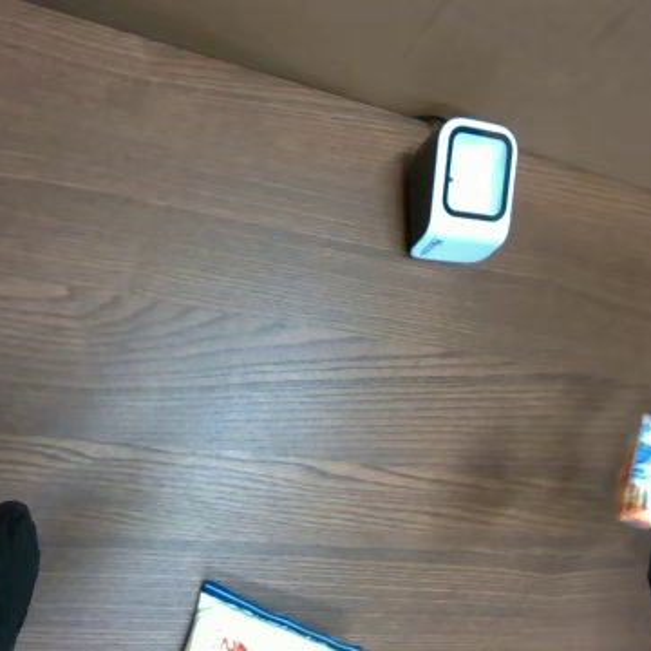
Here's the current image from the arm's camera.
Euclidean distance to the small packet @ [642, 485] from fingertips: 40.0 cm
